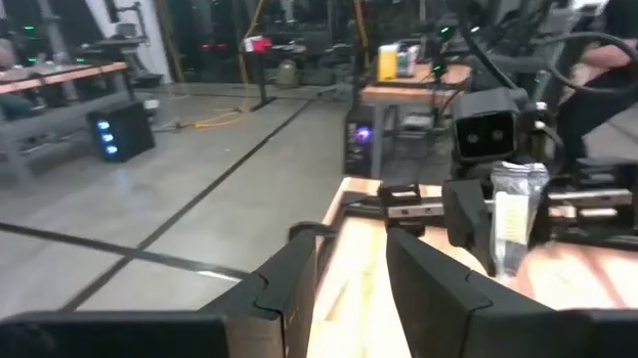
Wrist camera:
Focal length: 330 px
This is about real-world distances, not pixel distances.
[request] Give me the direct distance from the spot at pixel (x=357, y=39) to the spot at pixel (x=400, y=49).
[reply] 235.6 cm
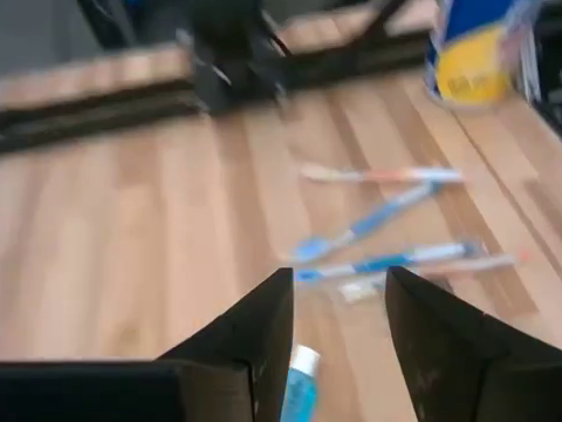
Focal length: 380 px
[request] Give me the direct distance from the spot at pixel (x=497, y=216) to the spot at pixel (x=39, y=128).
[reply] 59.8 cm
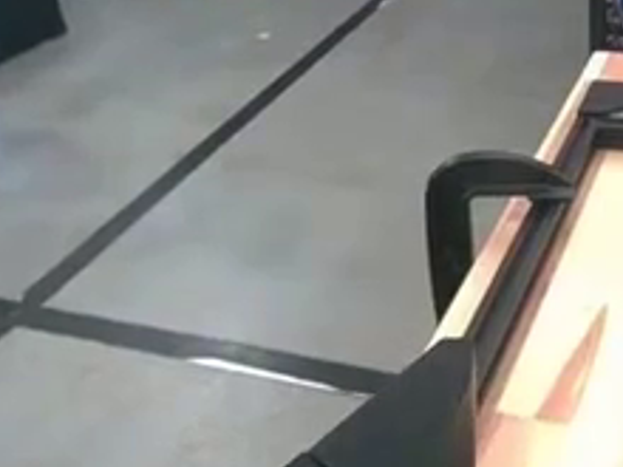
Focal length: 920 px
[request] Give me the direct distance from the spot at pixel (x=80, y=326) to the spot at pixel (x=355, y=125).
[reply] 103.2 cm
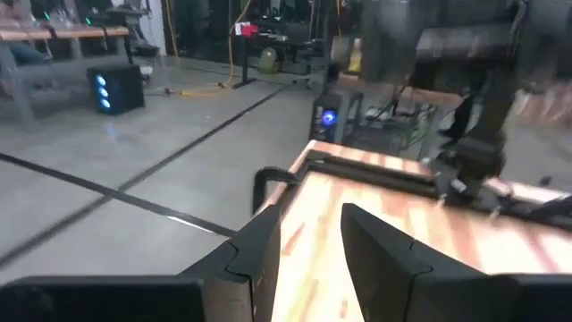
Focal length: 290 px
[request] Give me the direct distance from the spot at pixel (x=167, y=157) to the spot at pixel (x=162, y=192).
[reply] 54.2 cm
